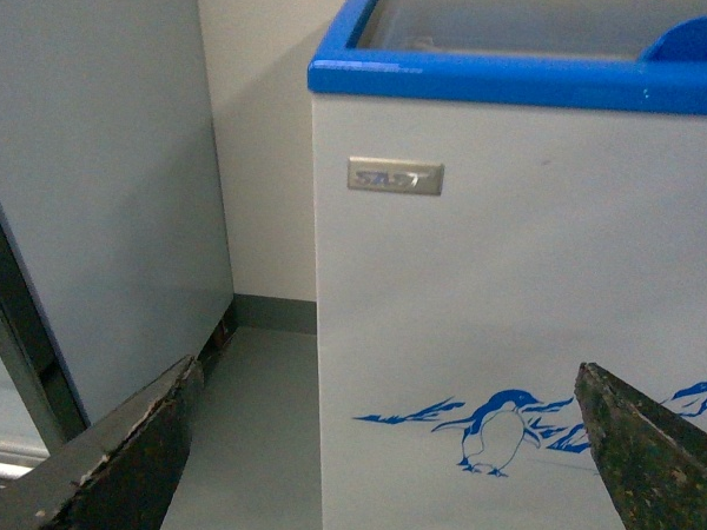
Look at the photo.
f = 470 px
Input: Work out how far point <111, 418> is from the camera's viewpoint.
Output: The depth is 75 mm.
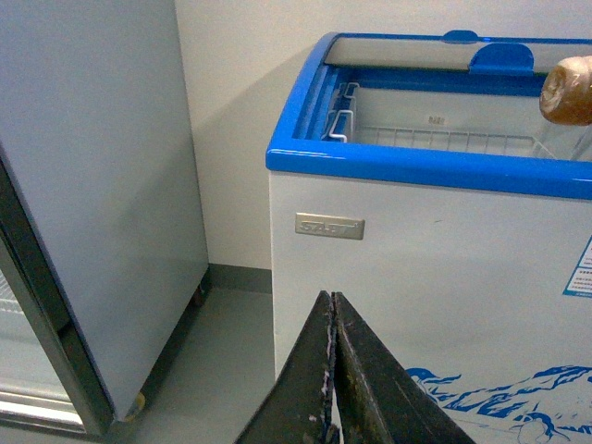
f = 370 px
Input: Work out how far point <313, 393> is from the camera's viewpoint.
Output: The depth is 64 mm.
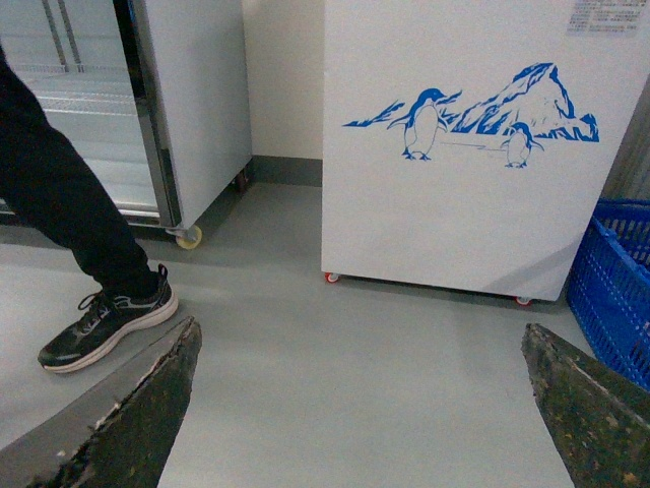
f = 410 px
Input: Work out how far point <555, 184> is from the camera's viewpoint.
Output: The depth is 728 mm.
